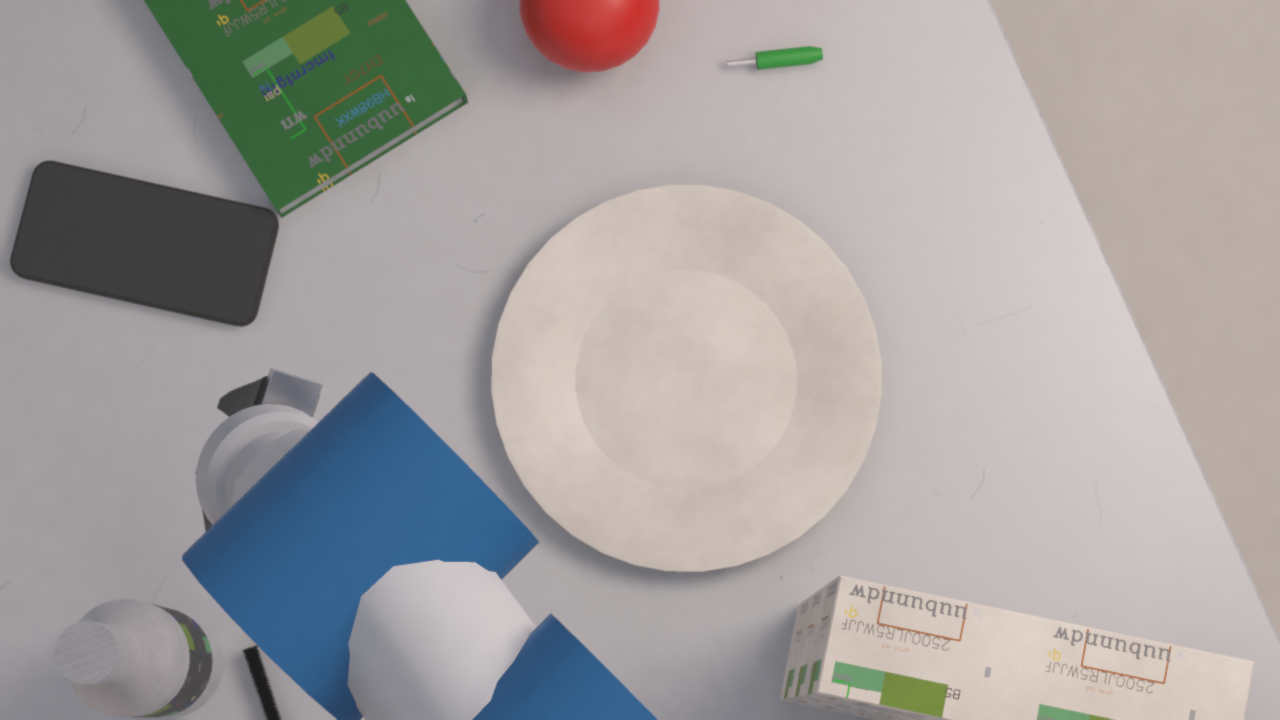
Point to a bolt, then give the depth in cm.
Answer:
(261, 683), 145.2 cm

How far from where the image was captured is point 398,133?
1.487 metres

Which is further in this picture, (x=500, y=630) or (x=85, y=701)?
(x=85, y=701)

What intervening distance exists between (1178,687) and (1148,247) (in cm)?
102.0

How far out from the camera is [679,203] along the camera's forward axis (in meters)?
1.488

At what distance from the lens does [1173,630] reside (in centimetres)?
147.1

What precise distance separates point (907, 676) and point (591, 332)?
14.88 inches

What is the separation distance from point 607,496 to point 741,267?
15.3cm

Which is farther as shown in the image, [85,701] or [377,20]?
[377,20]

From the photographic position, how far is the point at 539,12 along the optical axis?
4.773ft

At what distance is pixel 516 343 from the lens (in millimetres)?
1476

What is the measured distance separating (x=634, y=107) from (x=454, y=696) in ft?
2.106

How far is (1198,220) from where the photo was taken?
7.080ft

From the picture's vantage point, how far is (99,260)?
148.9cm

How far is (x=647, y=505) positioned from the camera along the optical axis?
1.470 meters

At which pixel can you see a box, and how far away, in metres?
(991, 664), 1.181 metres

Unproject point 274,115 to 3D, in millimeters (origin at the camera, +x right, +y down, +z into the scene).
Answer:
(-209, -140, 1488)

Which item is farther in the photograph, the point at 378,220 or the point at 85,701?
the point at 378,220

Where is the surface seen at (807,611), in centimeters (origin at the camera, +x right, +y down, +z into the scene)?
(8.9, 13.3, 137.3)
